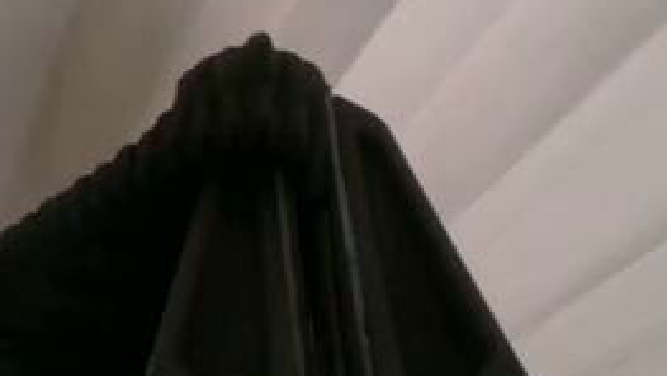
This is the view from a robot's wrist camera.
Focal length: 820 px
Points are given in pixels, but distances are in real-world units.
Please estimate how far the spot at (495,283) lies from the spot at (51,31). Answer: approx. 57.6 cm
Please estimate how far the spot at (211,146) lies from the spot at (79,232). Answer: approx. 2.8 cm
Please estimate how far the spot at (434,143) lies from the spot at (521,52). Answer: approx. 14.2 cm
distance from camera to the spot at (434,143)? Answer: approx. 85.0 cm
